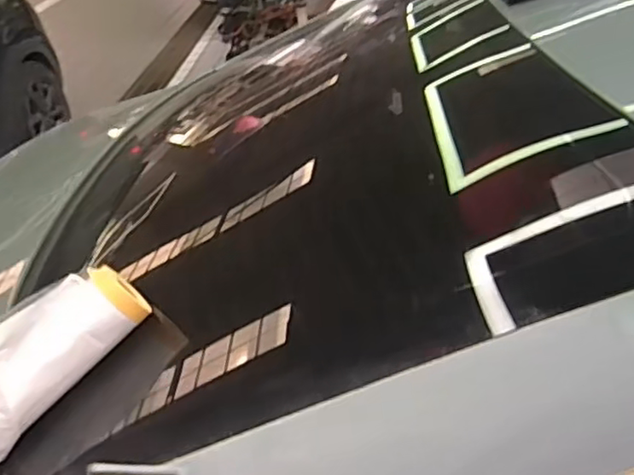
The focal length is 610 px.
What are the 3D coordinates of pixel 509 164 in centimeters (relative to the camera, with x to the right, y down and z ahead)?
(53.1, -20.2, 163.2)

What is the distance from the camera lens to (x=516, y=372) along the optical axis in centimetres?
42.6

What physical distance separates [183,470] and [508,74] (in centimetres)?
187.9

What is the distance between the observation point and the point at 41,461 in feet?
2.024

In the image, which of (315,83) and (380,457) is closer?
(380,457)

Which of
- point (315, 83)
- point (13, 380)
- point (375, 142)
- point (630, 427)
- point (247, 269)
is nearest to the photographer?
point (630, 427)

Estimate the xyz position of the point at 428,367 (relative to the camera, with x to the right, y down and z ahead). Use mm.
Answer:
(81, 94, 436)

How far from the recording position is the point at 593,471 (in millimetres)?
403

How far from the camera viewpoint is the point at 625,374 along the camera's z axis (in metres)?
0.397

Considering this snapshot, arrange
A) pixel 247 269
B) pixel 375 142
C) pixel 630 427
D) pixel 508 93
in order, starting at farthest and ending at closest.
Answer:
pixel 508 93, pixel 375 142, pixel 247 269, pixel 630 427

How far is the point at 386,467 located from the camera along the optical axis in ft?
1.425

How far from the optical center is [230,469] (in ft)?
1.486

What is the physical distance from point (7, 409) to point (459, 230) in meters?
1.402

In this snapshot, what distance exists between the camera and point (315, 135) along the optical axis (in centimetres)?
158.8

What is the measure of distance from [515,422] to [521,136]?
177.3cm

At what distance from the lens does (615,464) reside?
39.8cm

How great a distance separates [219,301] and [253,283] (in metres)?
0.068

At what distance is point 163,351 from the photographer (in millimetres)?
645

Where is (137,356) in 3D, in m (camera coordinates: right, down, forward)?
(-0.179, 0.120, 0.635)

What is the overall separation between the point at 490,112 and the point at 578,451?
1.891 metres

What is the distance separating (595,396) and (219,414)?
616 mm

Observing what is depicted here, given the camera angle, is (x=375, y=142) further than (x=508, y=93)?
No

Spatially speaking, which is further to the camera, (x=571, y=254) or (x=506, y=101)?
(x=506, y=101)
